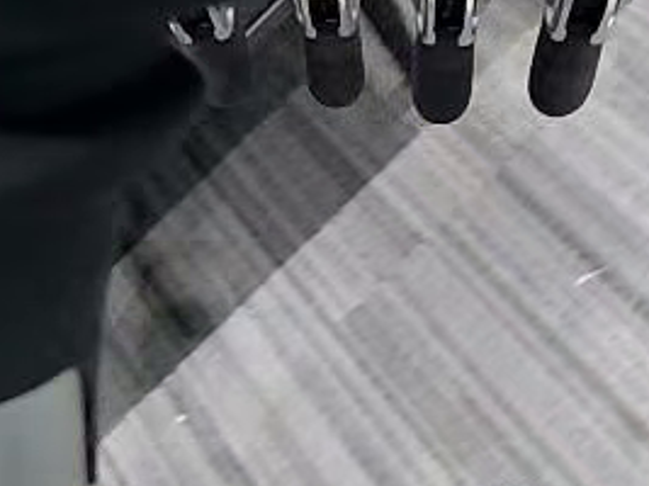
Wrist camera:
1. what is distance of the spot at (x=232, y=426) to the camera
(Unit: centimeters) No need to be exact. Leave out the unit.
70
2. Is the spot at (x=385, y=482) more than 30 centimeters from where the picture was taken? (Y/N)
Y.
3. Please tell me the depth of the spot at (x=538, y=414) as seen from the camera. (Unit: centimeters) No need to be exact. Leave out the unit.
59
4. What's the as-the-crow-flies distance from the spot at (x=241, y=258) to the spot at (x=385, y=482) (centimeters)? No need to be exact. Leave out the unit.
26
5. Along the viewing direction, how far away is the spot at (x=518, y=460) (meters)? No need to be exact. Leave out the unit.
0.59
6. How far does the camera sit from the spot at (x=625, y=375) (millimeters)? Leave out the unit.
579
